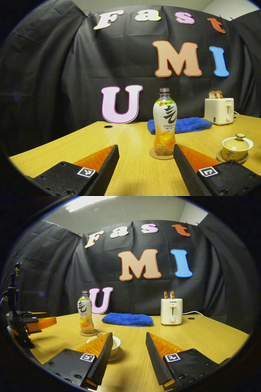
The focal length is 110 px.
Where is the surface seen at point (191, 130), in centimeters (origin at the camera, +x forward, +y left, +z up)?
(40.2, -26.4, -16.8)

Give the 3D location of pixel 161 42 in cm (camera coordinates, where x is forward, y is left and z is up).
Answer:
(67.1, -21.4, 46.4)

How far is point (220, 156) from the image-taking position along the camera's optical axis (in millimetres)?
146

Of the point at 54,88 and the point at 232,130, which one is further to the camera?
the point at 54,88

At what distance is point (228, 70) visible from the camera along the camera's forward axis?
0.589m

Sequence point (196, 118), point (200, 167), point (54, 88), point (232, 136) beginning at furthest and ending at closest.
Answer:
point (54, 88) > point (196, 118) > point (232, 136) > point (200, 167)

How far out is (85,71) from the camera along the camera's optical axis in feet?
2.372

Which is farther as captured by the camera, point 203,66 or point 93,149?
point 203,66

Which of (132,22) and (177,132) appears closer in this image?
(177,132)

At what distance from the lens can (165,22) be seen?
0.671 meters

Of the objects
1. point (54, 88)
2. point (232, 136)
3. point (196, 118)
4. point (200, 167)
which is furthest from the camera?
point (54, 88)

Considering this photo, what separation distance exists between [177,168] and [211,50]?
947mm

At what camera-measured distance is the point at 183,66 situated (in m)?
0.659

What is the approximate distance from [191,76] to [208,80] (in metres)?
0.151

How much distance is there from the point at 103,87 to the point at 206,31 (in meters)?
1.058

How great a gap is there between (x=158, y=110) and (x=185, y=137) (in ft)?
0.774

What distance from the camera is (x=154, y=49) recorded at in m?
0.685

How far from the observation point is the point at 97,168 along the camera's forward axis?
81mm

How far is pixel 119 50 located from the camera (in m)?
0.721

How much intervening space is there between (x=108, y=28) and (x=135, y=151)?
0.989 m

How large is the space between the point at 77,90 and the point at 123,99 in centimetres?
33.7

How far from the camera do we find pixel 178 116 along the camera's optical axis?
2.192 feet

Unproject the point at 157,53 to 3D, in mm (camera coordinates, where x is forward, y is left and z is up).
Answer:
(682, -182, 355)
